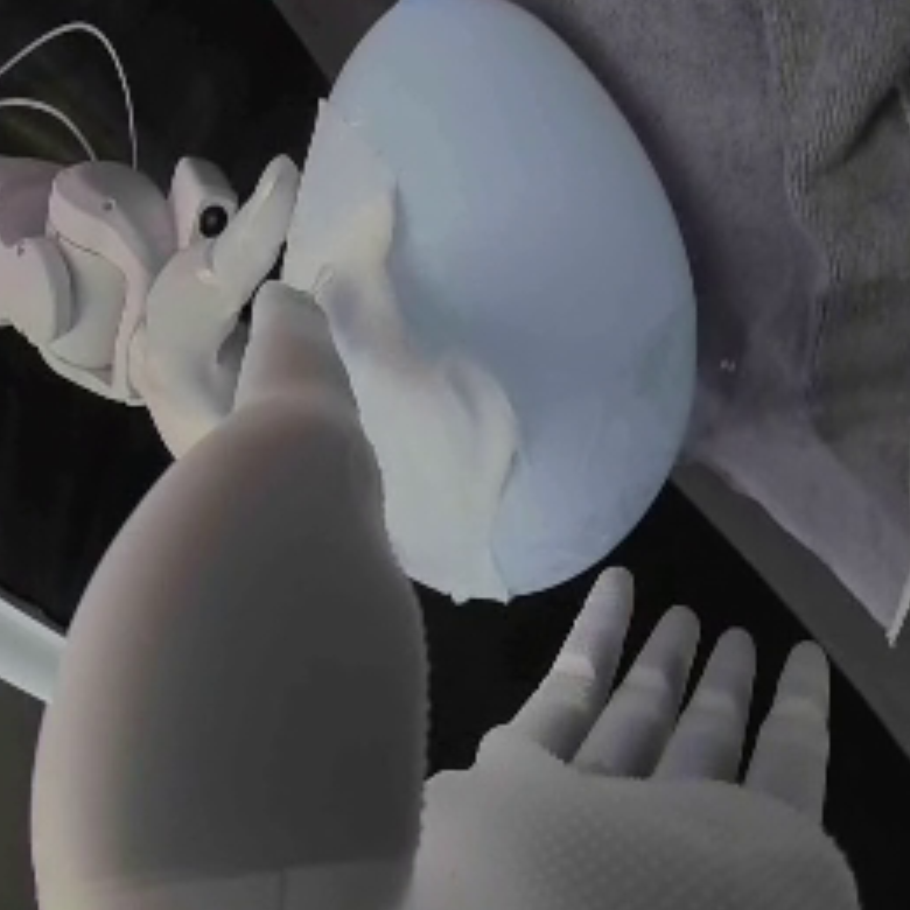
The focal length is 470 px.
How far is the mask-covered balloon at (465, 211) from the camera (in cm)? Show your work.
Actual size ≈ 16.0 cm
Endpoints: (386, 17), (605, 555)
Apparent size = sqrt((605 - 386)^2 + (555 - 17)^2) = 581 px
Depth = focal length * actual size / apparent size = 470 * 16.0 / 581 = 12.9 cm
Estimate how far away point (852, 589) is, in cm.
19.6
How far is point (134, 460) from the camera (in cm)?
104.1
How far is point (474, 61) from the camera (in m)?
0.110
